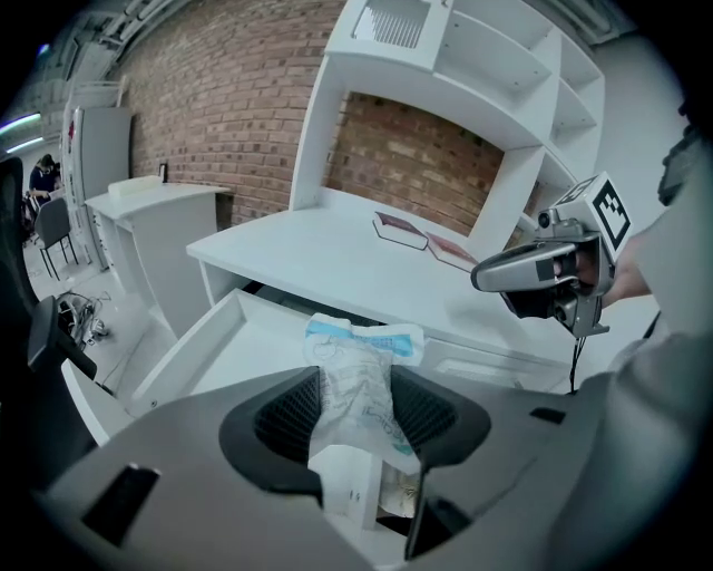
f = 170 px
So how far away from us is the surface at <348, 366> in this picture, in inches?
around 3.9 in

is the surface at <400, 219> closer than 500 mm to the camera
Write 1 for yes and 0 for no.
0

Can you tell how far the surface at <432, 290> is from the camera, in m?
around 0.299 m

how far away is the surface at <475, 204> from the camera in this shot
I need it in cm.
around 65.3 cm

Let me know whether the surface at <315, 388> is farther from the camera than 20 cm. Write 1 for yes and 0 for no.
0

